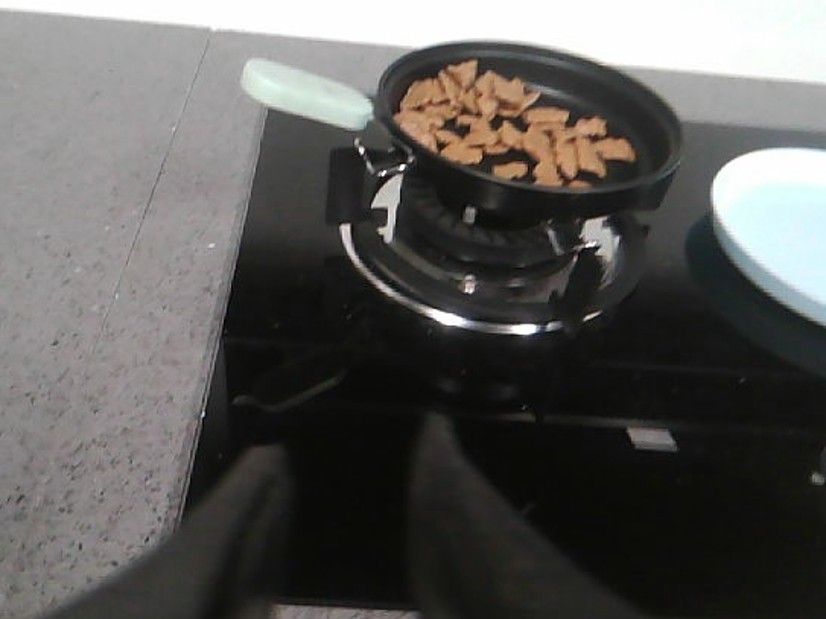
### Please tell me how long the pale green handle near column 297, row 92 is.
around 6.3 centimetres

### Of the two, the pale green handle near column 297, row 92 and the plate near column 781, row 198, which is closest to the camera?
the pale green handle

